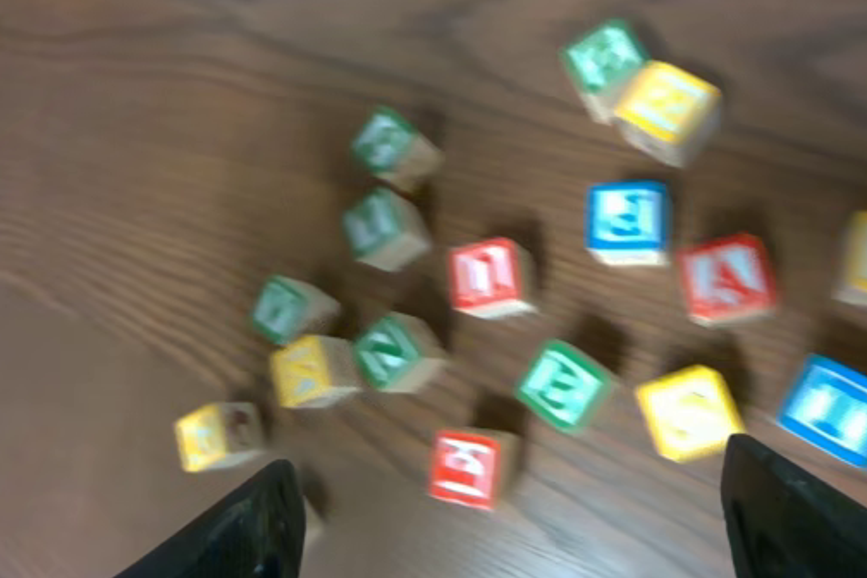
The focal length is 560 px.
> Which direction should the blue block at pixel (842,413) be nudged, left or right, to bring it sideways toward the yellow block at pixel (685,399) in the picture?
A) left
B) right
A
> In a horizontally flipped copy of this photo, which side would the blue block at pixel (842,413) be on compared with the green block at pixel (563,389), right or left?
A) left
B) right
A
